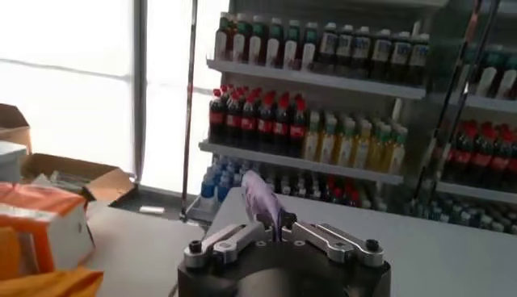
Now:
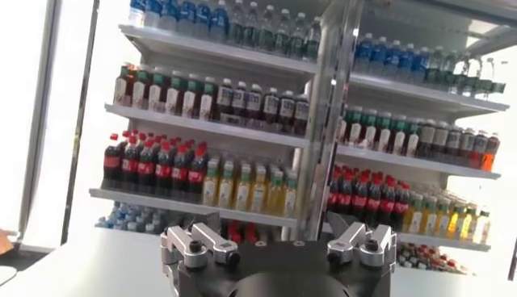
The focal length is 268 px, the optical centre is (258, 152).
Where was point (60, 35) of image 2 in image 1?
out of view
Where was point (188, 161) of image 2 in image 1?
[290, 116]
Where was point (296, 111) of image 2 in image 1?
[412, 57]
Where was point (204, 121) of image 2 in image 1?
[307, 73]
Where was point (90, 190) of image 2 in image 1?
[200, 144]
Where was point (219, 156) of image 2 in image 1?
[315, 108]
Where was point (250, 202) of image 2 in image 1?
[353, 157]
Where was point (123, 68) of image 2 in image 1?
[222, 19]
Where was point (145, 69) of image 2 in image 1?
[243, 20]
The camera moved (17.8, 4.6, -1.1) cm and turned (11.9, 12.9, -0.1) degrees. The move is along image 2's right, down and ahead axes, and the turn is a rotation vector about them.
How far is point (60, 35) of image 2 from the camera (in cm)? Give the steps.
In image 1: out of view, so can't triangulate
Estimated depth ≈ 166.3 cm
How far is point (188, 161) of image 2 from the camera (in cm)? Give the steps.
In image 1: (290, 116)
Lens distortion: small
Without the rotation = (290, 116) rotated by (-11.9, -12.9, 0.1) degrees = (229, 172)
Parallax in x = 229 - 188 = 41 px
Pixels from centre = 229 - 258 = -29 px
Depth = (focal length × move right - pixels from centre × move ahead) / parallax = (268 × 17.8 - (-29) × (-1.1)) / 41 = (4770.4 - 31.9) / 41 = 4738.5 / 41 = 115.6 cm
